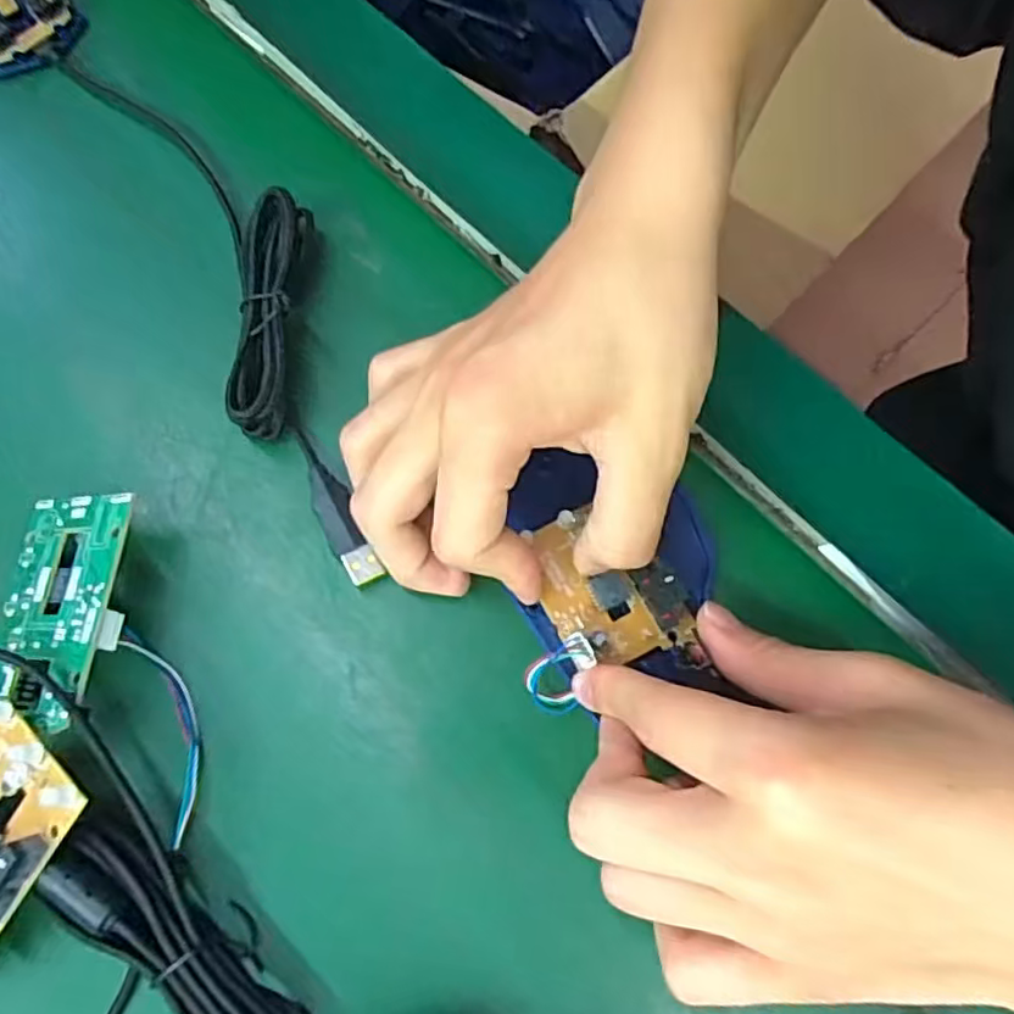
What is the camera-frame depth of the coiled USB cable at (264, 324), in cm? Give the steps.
Edges: (112, 87), (359, 589)
Actual span across the view: about 22.2 cm
Span in the image = sqrt((359 - 112)^2 + (589 - 87)^2) = 559 px
Focal length: about 740 px
Distance = focal length * actual span / span in the image = 740 * 22.2 / 559 = 29.4 cm
